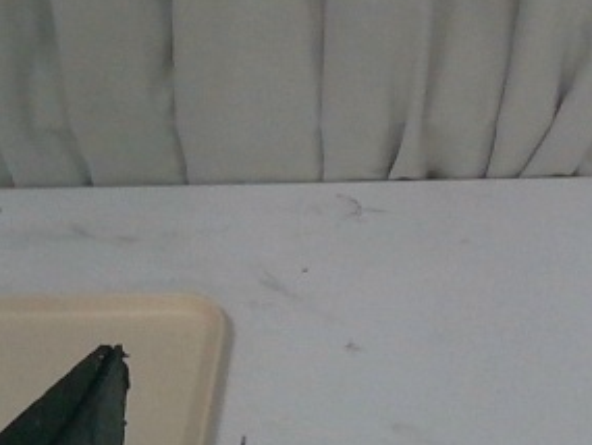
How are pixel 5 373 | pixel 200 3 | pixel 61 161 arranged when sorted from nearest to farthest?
pixel 5 373 → pixel 200 3 → pixel 61 161

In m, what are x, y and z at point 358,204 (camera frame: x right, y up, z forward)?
(0.046, 0.013, 0.595)

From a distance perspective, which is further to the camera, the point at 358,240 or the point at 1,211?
the point at 1,211

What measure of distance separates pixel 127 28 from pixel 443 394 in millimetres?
298

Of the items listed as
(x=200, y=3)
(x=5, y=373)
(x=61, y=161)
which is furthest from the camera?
(x=61, y=161)

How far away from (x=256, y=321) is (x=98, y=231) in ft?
0.499

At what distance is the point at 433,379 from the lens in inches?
17.83

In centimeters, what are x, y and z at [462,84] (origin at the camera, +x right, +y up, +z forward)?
(11.2, 9.3, 54.5)

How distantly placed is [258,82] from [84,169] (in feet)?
0.523

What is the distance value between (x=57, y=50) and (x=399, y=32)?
0.226 m

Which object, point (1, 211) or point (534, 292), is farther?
point (1, 211)

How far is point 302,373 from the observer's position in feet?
1.524

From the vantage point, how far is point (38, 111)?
586 millimetres

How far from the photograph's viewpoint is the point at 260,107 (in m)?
0.569

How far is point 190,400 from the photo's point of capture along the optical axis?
451 millimetres

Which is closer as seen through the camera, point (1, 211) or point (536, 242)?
point (536, 242)

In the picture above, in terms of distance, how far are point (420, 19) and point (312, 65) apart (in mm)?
80

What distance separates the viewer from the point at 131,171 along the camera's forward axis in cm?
62.2

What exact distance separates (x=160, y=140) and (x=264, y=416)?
0.783 ft

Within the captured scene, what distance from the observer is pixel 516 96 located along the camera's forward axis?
1.784ft

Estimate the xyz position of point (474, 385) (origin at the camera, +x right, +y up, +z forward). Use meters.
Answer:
(0.097, -0.088, 0.448)

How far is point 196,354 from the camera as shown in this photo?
0.481m

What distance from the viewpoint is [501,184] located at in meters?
0.607
